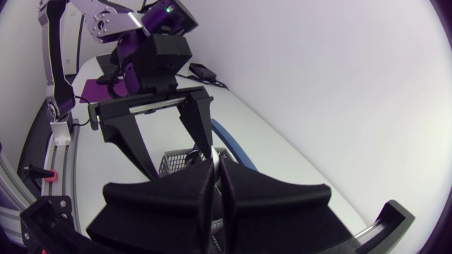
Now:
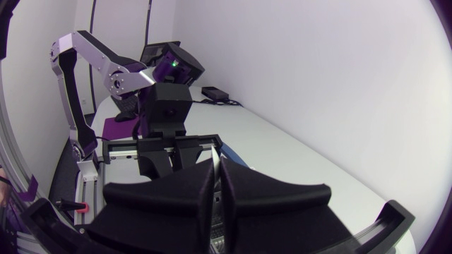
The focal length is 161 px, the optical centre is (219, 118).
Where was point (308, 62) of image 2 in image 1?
[305, 60]
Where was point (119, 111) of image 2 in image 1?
[102, 73]
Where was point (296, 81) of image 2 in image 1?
[289, 76]
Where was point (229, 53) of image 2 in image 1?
[225, 35]
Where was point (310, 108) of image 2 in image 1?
[297, 104]
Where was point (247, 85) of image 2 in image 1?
[237, 69]
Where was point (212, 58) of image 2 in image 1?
[207, 36]
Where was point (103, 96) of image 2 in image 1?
[88, 57]
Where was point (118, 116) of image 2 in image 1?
[100, 78]
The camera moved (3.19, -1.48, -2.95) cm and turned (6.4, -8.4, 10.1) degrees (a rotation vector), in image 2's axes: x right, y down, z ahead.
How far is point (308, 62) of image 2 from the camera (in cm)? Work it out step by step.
In image 1: (305, 60)
Lens distortion: too large to triangulate
Depth ≈ 67.1 cm
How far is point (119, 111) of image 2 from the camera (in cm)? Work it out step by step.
In image 1: (102, 73)
Lens distortion: too large to triangulate
Depth ≈ 86.0 cm
